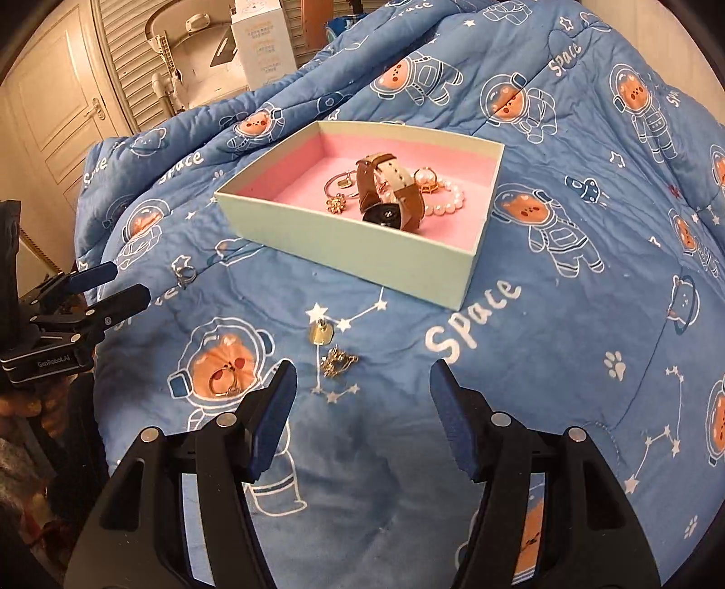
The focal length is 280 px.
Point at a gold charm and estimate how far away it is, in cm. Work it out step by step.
Location: (338, 360)
Endpoints: (323, 372), (346, 353)
Size in the image = √((346 − 323)² + (372 − 353)²) = 30 px
Physical size ≈ 1.6 cm
Depth = focal length × physical size / size in the image = 280 × 1.6 / 30 = 14.9 cm
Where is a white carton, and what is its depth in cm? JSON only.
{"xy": [268, 66], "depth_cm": 43.3}
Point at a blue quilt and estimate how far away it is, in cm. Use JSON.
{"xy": [590, 320], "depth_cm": 13.8}
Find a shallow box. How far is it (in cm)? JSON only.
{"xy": [273, 203], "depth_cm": 16.7}
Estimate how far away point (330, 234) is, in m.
0.163
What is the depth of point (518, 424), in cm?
6.8
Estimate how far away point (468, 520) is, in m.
0.090
